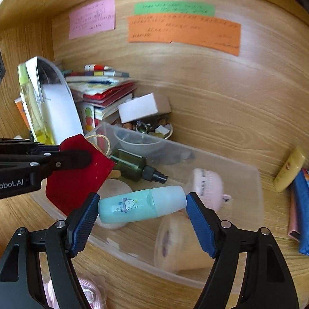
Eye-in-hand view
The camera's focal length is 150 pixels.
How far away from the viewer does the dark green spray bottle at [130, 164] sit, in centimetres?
Estimated at 21.2 cm.
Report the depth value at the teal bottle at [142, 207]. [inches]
Depth: 4.1 in.
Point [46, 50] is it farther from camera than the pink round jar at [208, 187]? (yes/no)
yes
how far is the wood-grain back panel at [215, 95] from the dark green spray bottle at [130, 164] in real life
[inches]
Best guess: 7.6 in.
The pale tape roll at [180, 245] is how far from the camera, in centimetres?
The camera is 10.3 cm from the pale tape roll at [180, 245].
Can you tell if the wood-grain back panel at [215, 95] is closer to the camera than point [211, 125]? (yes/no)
yes
